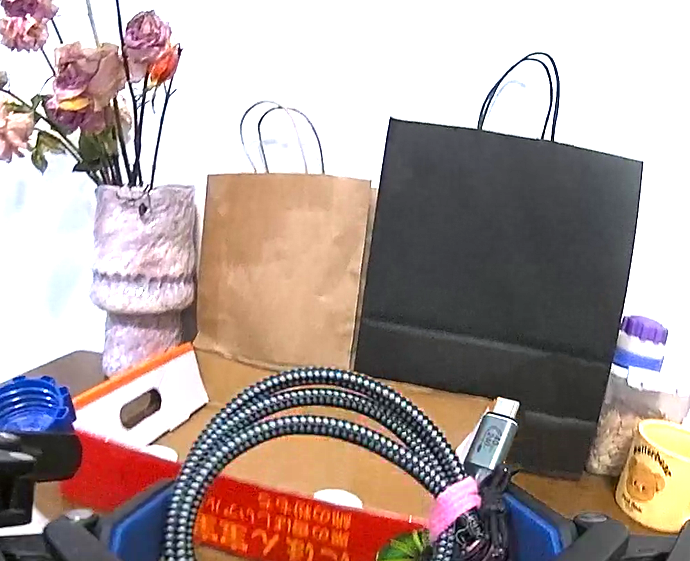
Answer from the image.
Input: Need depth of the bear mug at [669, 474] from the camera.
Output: 0.368m
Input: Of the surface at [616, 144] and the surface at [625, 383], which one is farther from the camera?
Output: The surface at [616, 144]
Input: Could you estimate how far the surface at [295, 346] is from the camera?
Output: 0.562m
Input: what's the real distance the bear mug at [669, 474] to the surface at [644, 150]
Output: 0.365m
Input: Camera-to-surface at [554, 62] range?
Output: 0.527m
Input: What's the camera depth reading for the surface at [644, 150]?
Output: 0.522m
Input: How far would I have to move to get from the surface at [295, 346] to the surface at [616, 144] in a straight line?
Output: 0.441m
